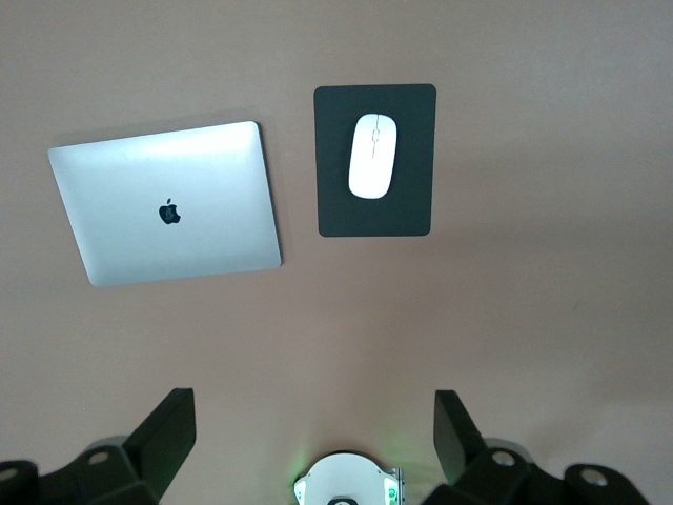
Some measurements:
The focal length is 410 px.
does point (158, 417) exceed 2 in in distance from the camera
Reply YES or NO.
YES
does point (645, 288) exceed 20 in in distance from the camera
Reply YES or NO.
YES
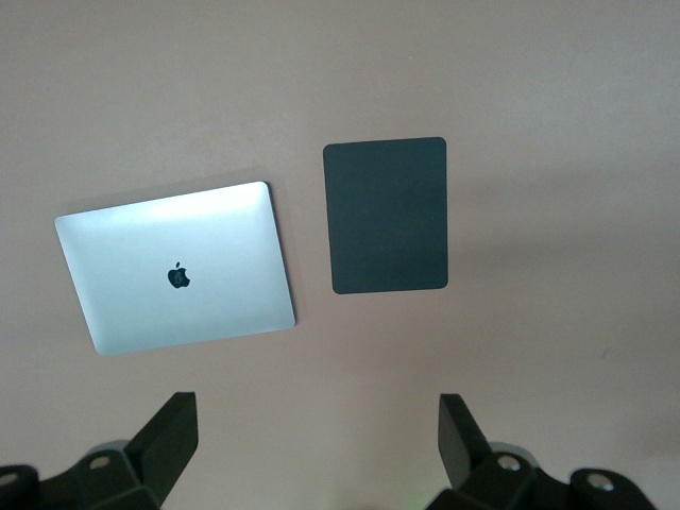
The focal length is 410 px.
does point (286, 389) exceed 34 in in distance from the camera
Reply YES or NO.
NO
does point (463, 53) exceed 10 in in distance from the camera
Reply YES or NO.
YES
